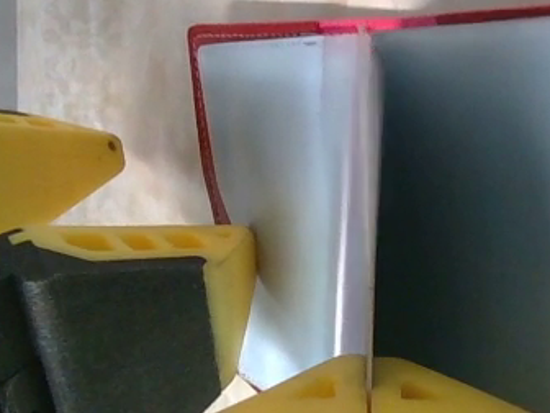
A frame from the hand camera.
**Question:** What's the depth to point [108, 33]?
[A] 32 centimeters
[B] 20 centimeters
**Answer:** [A] 32 centimeters

**Question:** nearer the camera? point [542, 159] or point [464, 346]
[A] point [464, 346]
[B] point [542, 159]
**Answer:** [B] point [542, 159]

**Question:** I want to know how far point [46, 182] is from the camera.
[A] 98 centimeters
[B] 24 centimeters
[C] 49 centimeters
[D] 12 centimeters
**Answer:** [B] 24 centimeters

**Question:** I'd like the distance from the camera to point [223, 122].
[A] 13 centimeters
[B] 19 centimeters
**Answer:** [B] 19 centimeters

**Question:** Quick one: point [143, 243] or point [45, 112], which is farther out from the camera?
[A] point [45, 112]
[B] point [143, 243]
**Answer:** [A] point [45, 112]

